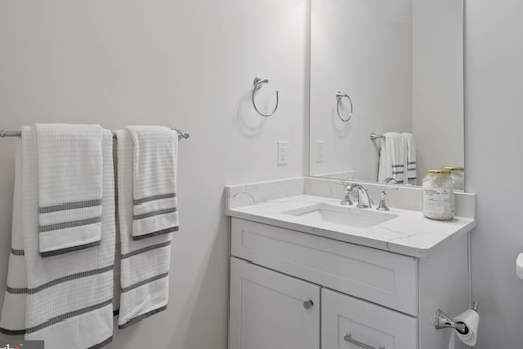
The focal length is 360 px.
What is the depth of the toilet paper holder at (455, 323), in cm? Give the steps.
Endpoints: (434, 325), (478, 315)
Physical size ≈ 14.9 cm
Size in the image = sqrt((478 - 434)^2 + (325 - 315)^2) = 45 px
Depth = focal length * physical size / size in the image = 360 * 14.9 / 45 = 119.2 cm
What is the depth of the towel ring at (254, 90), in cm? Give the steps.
Endpoints: (265, 78), (265, 118)
Physical size ≈ 19.1 cm
Size in the image = 118 - 78 = 40 px
Depth = focal length * physical size / size in the image = 360 * 19.1 / 40 = 171.9 cm
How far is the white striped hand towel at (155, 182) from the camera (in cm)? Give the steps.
Endpoints: (151, 126), (156, 235)
Physical size ≈ 37.5 cm
Size in the image = sqrt((156 - 151)^2 + (235 - 126)^2) = 109 px
Depth = focal length * physical size / size in the image = 360 * 37.5 / 109 = 123.9 cm
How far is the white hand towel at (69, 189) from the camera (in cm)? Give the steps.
Endpoints: (63, 123), (63, 253)
Physical size ≈ 36.8 cm
Size in the image = 253 - 123 = 130 px
Depth = focal length * physical size / size in the image = 360 * 36.8 / 130 = 101.9 cm
